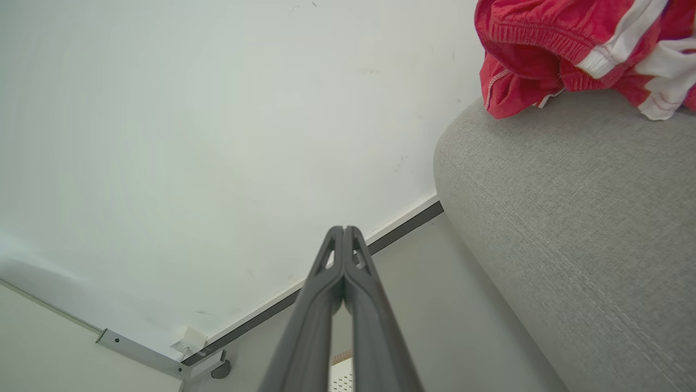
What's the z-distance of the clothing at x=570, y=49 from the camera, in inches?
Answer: 7 inches
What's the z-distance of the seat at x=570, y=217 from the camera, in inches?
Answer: 8 inches
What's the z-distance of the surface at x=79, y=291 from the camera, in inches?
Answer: 33 inches
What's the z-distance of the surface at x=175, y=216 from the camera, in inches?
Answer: 28 inches
